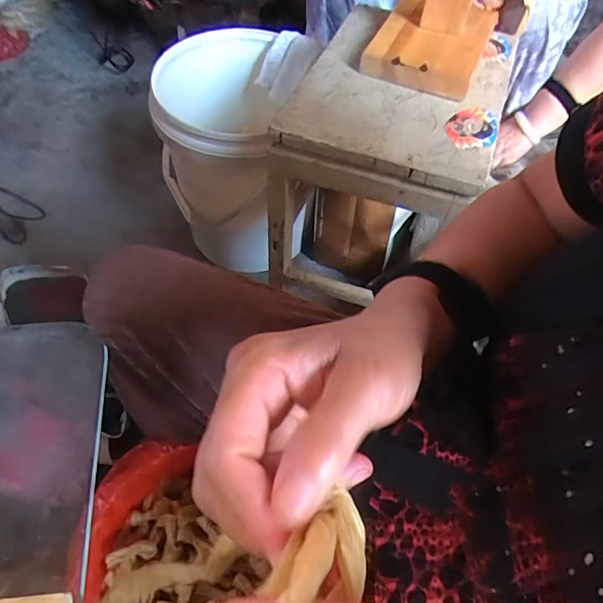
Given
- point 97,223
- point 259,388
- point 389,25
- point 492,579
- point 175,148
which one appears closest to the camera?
point 259,388

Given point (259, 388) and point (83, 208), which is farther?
point (83, 208)

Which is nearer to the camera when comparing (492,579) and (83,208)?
(492,579)

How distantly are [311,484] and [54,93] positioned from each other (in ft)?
4.25

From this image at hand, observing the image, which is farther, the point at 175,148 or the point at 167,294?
the point at 175,148

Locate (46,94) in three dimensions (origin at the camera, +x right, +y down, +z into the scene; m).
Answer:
(-0.617, -0.500, 1.149)

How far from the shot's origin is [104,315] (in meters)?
0.37

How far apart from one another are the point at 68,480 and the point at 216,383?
4.67 inches

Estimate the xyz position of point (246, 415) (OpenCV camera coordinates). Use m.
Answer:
(-0.020, 0.041, 0.169)

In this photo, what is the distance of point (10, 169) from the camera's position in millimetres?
1096

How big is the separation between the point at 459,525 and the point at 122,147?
107.6cm

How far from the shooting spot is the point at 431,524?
0.986 ft

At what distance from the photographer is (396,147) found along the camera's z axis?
1.772ft

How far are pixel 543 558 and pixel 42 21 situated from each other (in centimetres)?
149.8

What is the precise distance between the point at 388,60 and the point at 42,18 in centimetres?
105.5

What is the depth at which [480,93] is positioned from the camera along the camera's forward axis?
2.072 ft

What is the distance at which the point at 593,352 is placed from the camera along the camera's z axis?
19.2 cm

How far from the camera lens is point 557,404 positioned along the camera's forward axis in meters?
0.20

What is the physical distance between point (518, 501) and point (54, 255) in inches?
37.88

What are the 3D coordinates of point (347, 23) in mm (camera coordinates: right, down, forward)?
(65, -397, 678)

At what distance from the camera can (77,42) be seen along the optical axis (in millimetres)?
1190

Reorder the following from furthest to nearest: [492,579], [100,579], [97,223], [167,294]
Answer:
[97,223]
[100,579]
[167,294]
[492,579]

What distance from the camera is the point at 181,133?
0.69m
